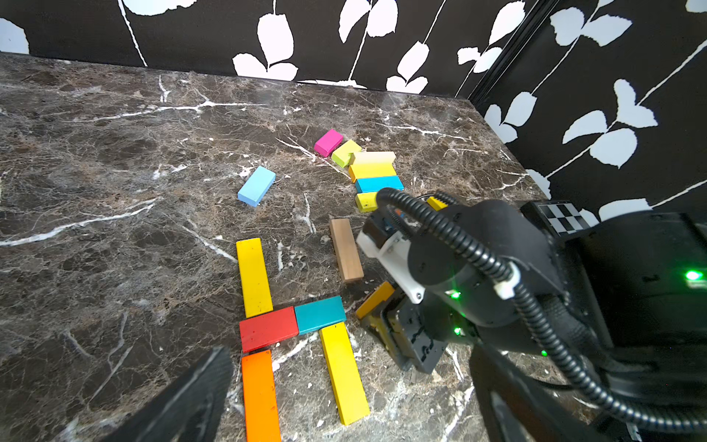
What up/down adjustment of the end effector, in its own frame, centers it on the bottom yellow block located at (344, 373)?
down 18.4cm
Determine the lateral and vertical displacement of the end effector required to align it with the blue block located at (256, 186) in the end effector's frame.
left 13.4cm, down 4.3cm
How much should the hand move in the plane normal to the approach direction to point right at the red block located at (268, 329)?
left 8.7cm, down 14.2cm
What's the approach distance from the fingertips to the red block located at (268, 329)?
12.9cm
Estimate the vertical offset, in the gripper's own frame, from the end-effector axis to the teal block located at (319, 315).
down 14.8cm
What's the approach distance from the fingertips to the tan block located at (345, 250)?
23.5cm
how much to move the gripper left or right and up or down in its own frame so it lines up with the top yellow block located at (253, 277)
left 11.3cm, down 11.0cm
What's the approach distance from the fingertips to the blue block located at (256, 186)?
28.2cm
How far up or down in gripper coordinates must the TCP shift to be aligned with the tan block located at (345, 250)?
down 11.7cm
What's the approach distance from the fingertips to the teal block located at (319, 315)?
15.3cm
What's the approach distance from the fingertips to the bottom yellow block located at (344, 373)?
10.9cm
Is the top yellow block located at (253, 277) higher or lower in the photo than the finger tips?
higher
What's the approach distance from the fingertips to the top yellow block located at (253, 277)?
17.2cm
